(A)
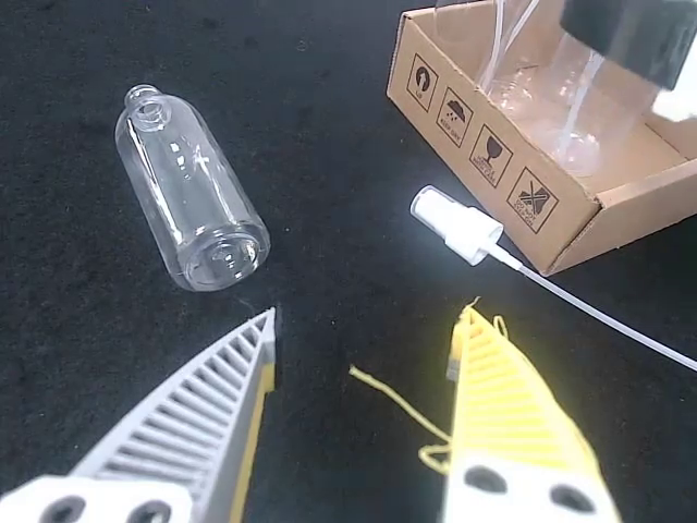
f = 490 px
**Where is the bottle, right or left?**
Left

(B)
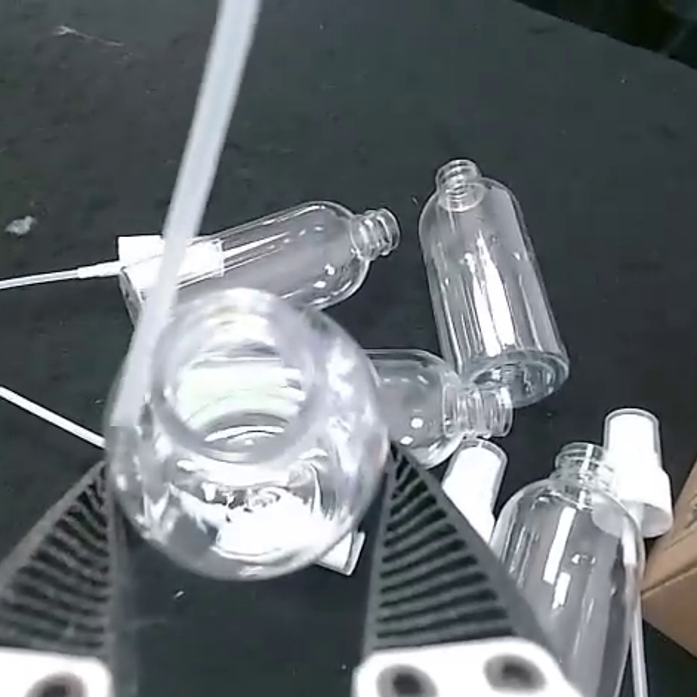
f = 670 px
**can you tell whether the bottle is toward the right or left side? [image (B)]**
Right

